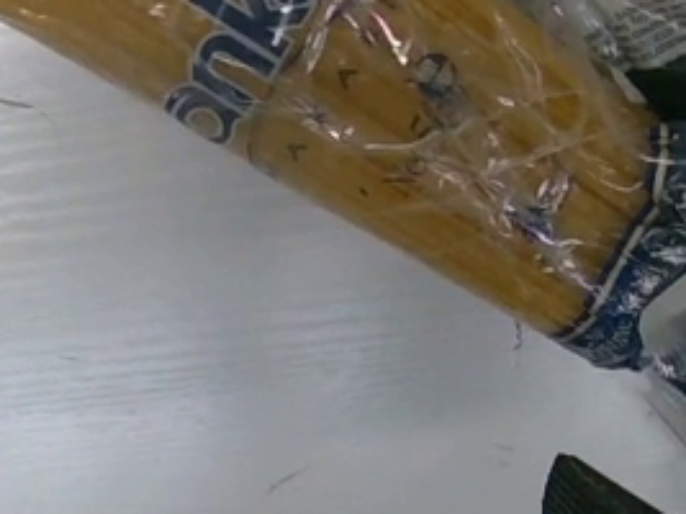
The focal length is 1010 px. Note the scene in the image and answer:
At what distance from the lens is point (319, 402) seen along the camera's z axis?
0.912ft

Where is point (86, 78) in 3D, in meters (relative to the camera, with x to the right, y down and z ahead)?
(-0.062, -0.042, 0.244)

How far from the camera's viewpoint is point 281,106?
0.723 feet

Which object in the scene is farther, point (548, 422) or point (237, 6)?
point (548, 422)

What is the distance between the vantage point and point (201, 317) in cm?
26.6

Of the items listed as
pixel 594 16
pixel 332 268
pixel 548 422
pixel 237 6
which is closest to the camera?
pixel 237 6

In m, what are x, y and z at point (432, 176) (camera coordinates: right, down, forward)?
(0.020, -0.017, 0.228)

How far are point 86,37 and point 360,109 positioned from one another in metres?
0.06

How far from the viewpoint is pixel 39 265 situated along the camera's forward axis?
0.26 meters

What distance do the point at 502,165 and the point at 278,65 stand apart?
5.4cm

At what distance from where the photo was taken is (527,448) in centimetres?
29.2

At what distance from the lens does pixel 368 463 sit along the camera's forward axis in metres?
0.29

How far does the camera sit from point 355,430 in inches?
11.11

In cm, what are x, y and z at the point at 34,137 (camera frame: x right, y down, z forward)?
(-7.5, -2.9, 24.6)

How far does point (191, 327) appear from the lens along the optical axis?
26.6 centimetres

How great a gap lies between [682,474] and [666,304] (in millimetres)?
58

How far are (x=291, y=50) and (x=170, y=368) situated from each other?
9.7cm

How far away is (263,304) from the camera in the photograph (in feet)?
0.88

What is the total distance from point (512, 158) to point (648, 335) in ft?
0.25

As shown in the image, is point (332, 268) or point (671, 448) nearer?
point (332, 268)

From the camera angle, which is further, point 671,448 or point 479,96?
point 671,448

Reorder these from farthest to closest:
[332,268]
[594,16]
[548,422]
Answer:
[548,422] → [332,268] → [594,16]

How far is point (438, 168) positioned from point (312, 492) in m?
0.11
